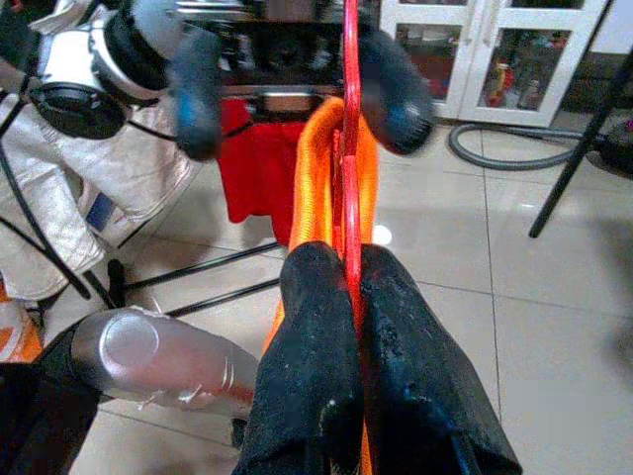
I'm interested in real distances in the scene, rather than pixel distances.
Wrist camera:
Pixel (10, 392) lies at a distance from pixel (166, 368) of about 5 inches.
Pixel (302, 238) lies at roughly 5 inches from the camera.
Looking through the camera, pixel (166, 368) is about 17 inches away.
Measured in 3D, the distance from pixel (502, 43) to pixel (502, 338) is 40 inches.
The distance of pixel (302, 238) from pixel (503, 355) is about 40 inches.
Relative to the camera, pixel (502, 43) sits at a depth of 55 inches.
